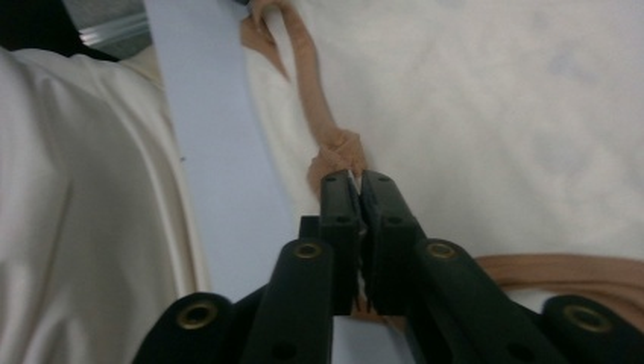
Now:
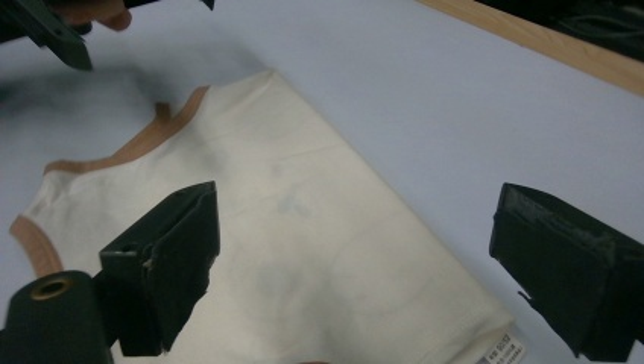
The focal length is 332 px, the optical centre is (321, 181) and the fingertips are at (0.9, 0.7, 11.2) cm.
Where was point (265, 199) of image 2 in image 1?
[528, 53]
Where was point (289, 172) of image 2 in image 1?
[559, 23]
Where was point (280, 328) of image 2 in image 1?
[572, 210]
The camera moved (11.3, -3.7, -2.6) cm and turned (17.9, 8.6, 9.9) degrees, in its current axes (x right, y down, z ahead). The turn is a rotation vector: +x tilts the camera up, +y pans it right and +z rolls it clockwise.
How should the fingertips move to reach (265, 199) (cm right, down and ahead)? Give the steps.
Same point in image 1: (528, 53)
Lens distortion: small
Without the rotation = (528, 53) rotated by (-17.9, -8.6, -9.9) degrees = (439, 143)
Disparity in x = 439 − 265 = 174 px
Pixels from centre = 439 − 321 = 118 px
Depth = (focal length × move right − pixels from centre × move ahead) ÷ disparity = (332 × 11.3 − 118 × (-2.6)) ÷ 174 = (3751.6 − (-306.8)) ÷ 174 = 4058.4 ÷ 174 = 23.3 cm
Right of the camera = (x − centre x) × depth ÷ focal length = (265 − 321) × 23.3 ÷ 332 = -3.9 cm
Down from the camera = (y − centre y) × depth ÷ focal length = (199 − 181) × 23.3 ÷ 332 = 1.3 cm
Offset = (right, down, depth) − fingertips = (-3.9, 1.3, 23.3) − (0.9, 0.7, 11.2) = (-4.8, 0.6, 12.1) cm
Between the fingers? no
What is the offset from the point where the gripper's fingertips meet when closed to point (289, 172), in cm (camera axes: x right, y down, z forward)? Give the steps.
Same point in image 1: (559, 23)
Lens distortion: small
Without the rotation = (559, 23) rotated by (-17.9, -8.6, -9.9) degrees = (455, 117)
Disparity in x = 455 − 289 = 166 px
Pixels from centre = 455 − 321 = 134 px
Depth = (focal length × move right − pixels from centre × move ahead) ÷ disparity = (332 × 11.3 − 134 × (-2.6)) ÷ 166 = (3751.6 − (-348.4)) ÷ 166 = 4100 ÷ 166 = 24.7 cm
Right of the camera = (x − centre x) × depth ÷ focal length = (289 − 321) × 24.7 ÷ 332 = -2.4 cm
Down from the camera = (y − centre y) × depth ÷ focal length = (172 − 181) × 24.7 ÷ 332 = -0.7 cm
Offset = (right, down, depth) − fingertips = (-2.4, -0.7, 24.7) − (0.9, 0.7, 11.2) = (-3.3, -1.4, 13.5) cm
Between the fingers? no
